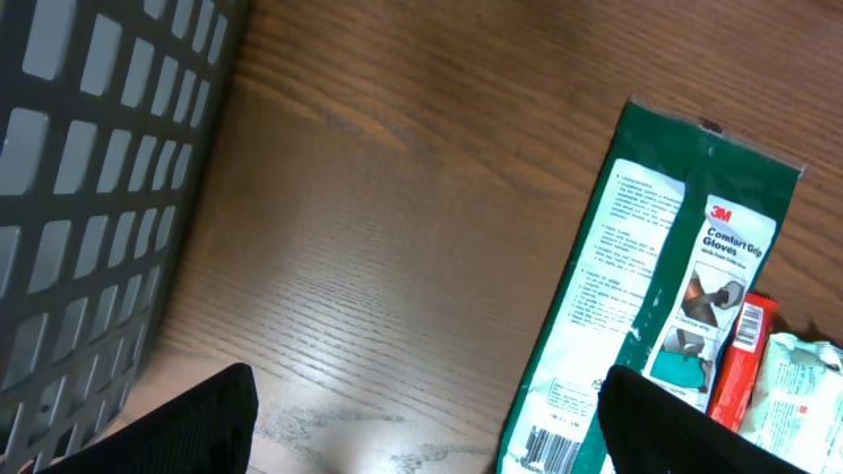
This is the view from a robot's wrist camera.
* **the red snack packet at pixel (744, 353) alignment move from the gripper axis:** 22.9 cm to the right; 13.5 cm down
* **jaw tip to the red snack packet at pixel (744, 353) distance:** 31.2 cm
